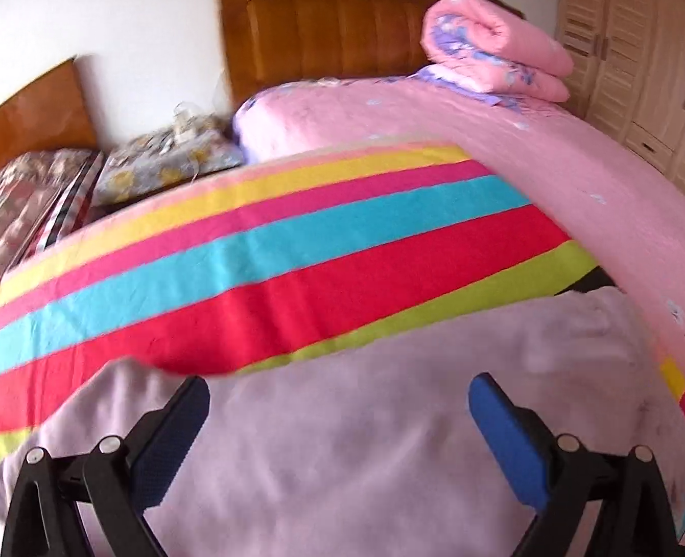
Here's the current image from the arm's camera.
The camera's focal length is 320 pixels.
- Tell me how far into the scene the spot at pixel (579, 294) sits, measured from the camera. In mm, please. Format: JSON
- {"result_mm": 185}
- In this photo, does the spot at pixel (108, 159) lie less than 700 mm from the point the shot was taken from? Format: JSON
- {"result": false}
- Now determine: the spot at pixel (487, 154) or the spot at pixel (487, 46), which is farther from the camera? Format: JSON
- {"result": "spot at pixel (487, 46)"}
